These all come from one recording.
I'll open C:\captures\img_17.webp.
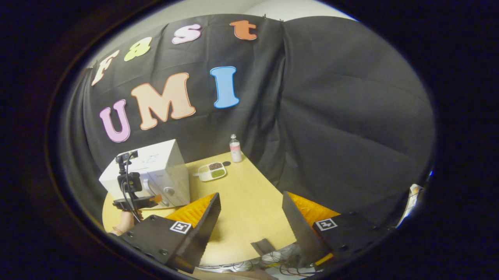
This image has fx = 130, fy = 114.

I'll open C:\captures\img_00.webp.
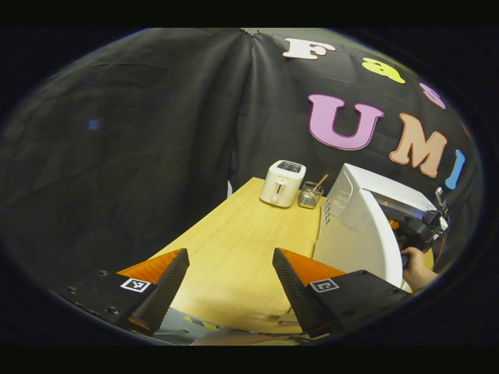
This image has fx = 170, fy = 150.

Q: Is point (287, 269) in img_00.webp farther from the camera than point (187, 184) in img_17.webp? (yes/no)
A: No
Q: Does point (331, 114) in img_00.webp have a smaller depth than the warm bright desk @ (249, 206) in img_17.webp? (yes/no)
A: No
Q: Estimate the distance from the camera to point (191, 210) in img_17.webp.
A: ~9.3 cm
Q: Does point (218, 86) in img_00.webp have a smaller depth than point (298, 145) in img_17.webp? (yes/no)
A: Yes
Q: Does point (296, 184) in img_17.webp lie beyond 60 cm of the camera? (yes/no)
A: Yes
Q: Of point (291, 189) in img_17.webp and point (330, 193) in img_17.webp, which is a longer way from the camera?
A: Point (291, 189) in img_17.webp
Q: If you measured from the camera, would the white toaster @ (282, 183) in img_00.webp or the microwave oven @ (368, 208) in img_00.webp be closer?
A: The microwave oven
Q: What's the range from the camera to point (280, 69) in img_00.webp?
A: ~57.5 cm
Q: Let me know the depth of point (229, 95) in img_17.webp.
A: ~70.2 cm
